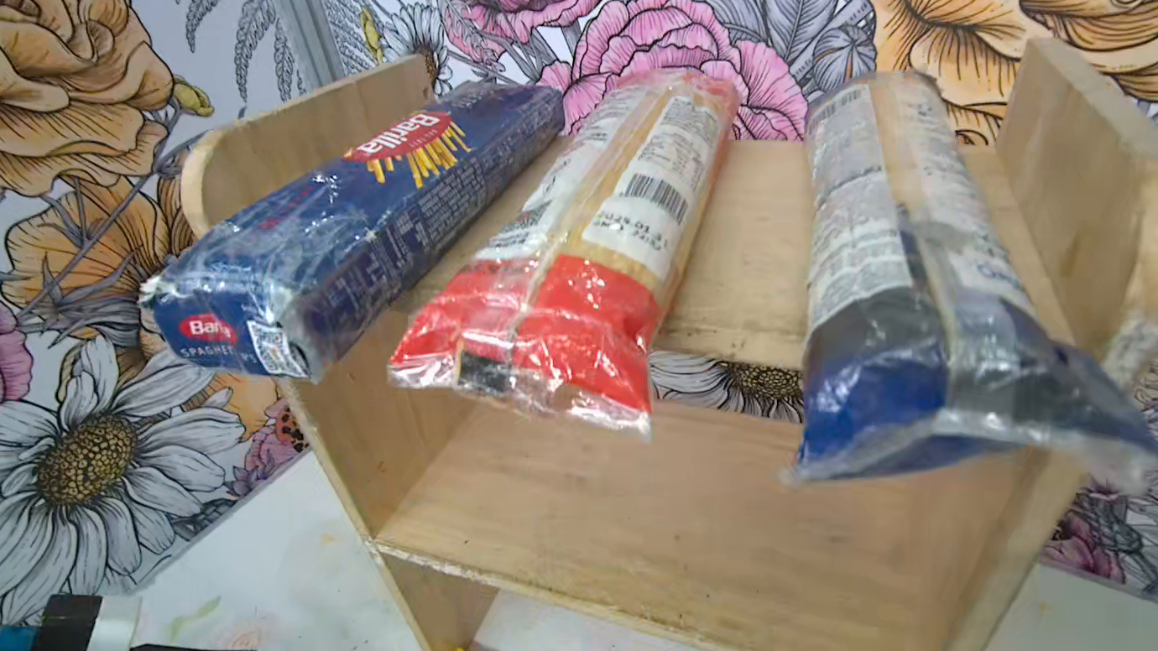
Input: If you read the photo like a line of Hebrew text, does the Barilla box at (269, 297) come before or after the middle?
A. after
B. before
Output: A
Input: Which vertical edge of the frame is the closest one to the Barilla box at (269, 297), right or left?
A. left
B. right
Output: A
